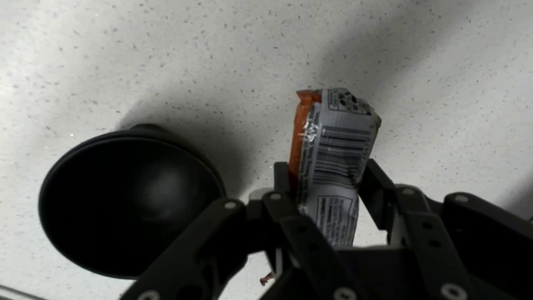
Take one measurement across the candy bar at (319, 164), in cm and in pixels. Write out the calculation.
Physical span ~ 3.7 cm
Edges: (288, 161), (364, 170)
Span in the image = sqrt((364 - 288)**2 + (170 - 161)**2) = 77 px
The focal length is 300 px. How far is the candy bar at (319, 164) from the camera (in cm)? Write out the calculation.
Depth = focal length * physical span / span in the image = 300 * 3.7 / 77 = 14.4 cm
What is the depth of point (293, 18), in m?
0.24
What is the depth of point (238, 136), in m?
0.27
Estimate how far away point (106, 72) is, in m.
0.23
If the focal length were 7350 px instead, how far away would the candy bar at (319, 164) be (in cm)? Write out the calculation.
Depth = focal length * physical span / span in the image = 7350 * 3.7 / 77 = 353.2 cm
